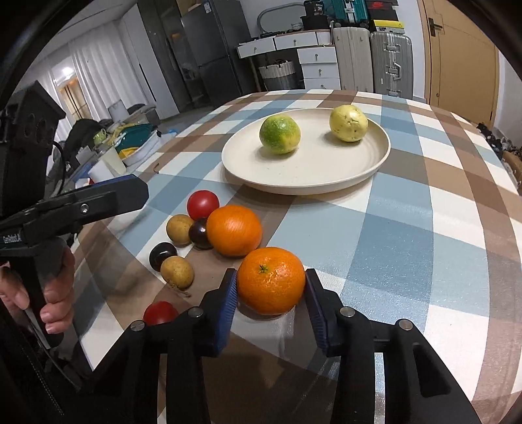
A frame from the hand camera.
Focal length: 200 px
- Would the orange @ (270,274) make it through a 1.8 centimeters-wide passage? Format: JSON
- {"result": false}
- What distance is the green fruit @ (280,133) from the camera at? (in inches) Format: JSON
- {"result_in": 7.9}
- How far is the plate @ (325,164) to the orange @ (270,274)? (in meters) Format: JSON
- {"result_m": 0.150}
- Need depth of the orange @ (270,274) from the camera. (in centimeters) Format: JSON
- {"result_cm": 10.4}
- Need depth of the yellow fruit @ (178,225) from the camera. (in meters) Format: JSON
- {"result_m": 0.161}
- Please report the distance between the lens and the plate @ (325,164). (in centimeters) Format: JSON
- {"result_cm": 20.6}
